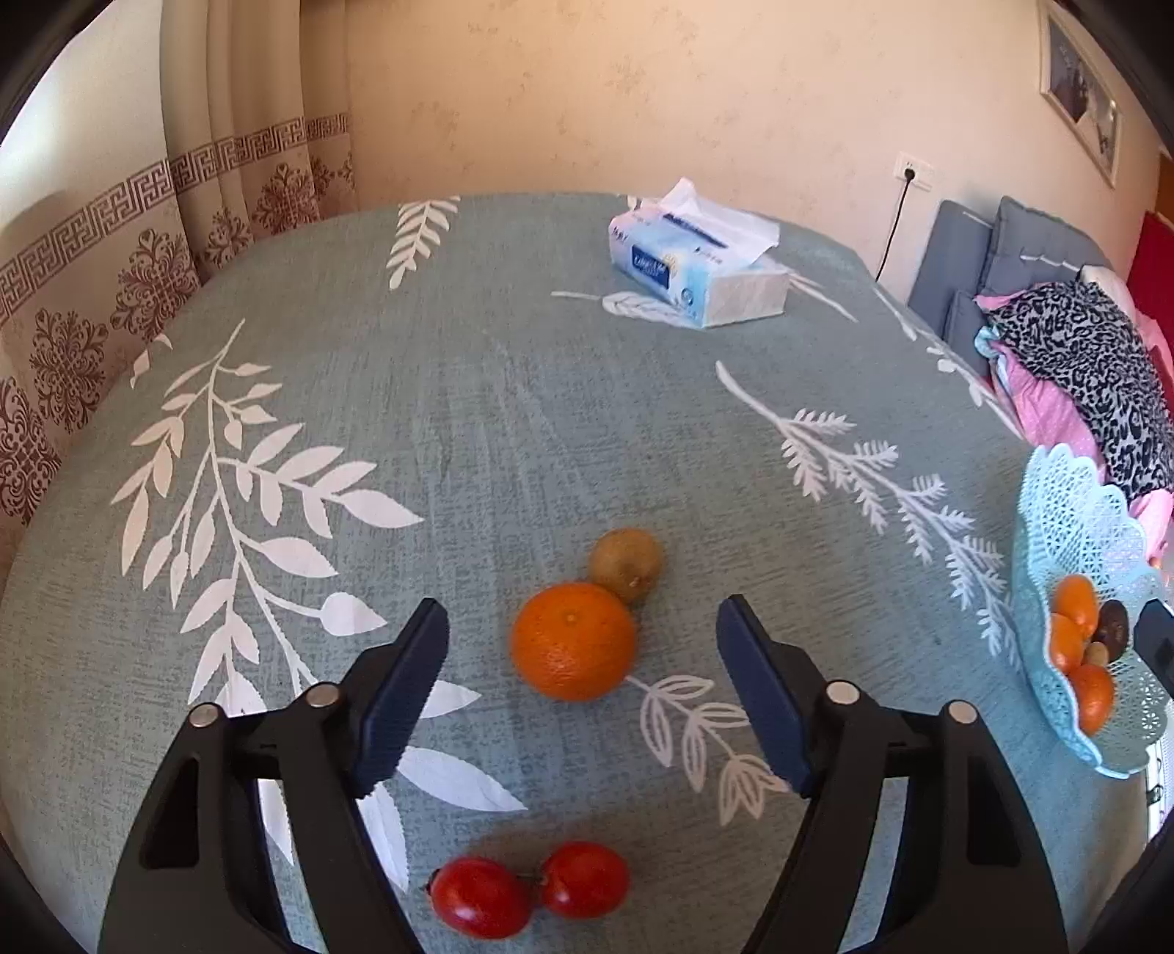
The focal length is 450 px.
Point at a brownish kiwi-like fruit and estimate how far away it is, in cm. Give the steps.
Position in the image: (625, 561)
Edge pixels: (596, 542), (656, 580)
Apparent size = √((656 − 596)² + (580 − 542)²) = 71 px
Physical size ≈ 2.5 cm
Depth = focal length × physical size / apparent size = 450 × 2.5 / 71 = 15.8 cm
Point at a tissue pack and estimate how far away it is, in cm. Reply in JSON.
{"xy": [695, 253], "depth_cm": 27.5}
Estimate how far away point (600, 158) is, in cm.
83.7
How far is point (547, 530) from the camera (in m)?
0.18
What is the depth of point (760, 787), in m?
0.12
